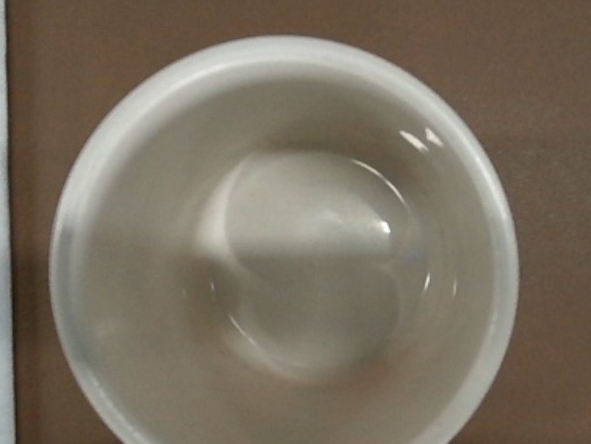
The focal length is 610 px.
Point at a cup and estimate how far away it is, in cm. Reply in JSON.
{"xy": [286, 250], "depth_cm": 20.2}
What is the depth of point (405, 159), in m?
0.19
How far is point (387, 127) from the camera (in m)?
0.17
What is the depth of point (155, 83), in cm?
14.6
